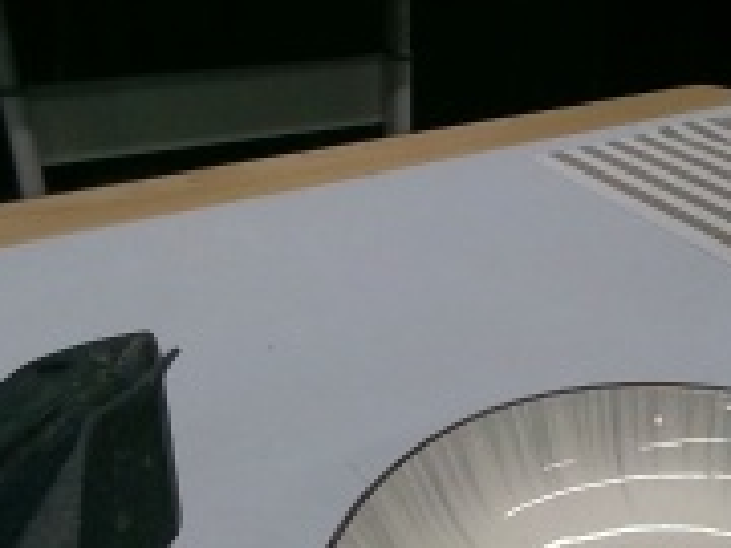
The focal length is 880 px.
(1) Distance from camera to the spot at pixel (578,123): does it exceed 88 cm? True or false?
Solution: False.
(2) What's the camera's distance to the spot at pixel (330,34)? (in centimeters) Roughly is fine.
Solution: 187 cm, roughly.
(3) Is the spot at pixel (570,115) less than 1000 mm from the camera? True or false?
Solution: True.
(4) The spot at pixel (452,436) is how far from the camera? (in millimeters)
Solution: It's about 215 mm away.
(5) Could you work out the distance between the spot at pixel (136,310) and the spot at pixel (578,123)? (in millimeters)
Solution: Approximately 362 mm.
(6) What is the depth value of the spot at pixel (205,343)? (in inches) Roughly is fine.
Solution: 14 in or so.
